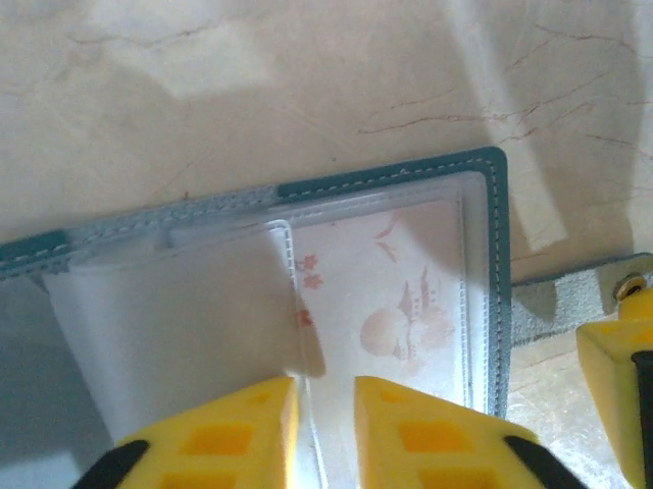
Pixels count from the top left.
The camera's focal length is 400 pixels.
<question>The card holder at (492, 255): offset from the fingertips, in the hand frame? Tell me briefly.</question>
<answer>Estimate: 0.046 m right, 0.022 m up and 0.029 m forward.</answer>
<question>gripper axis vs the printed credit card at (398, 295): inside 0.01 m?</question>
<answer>no</answer>
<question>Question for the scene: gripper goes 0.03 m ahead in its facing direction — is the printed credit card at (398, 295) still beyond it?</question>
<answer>no</answer>
